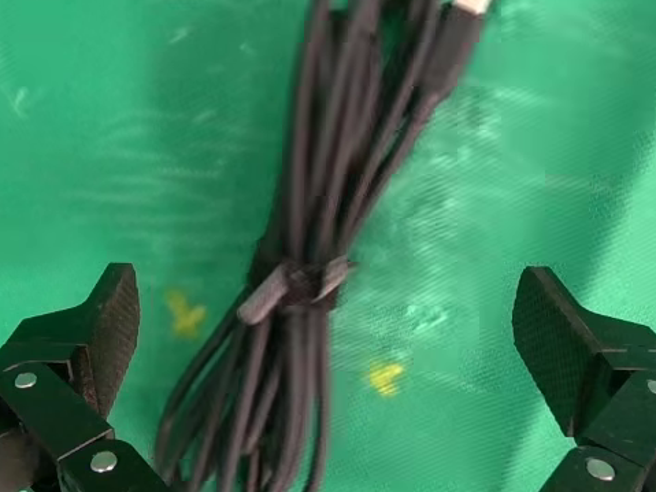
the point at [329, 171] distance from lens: 15.2 cm
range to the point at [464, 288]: 18.2 cm
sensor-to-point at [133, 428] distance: 19.2 cm
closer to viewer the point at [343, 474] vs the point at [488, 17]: The point at [488, 17]
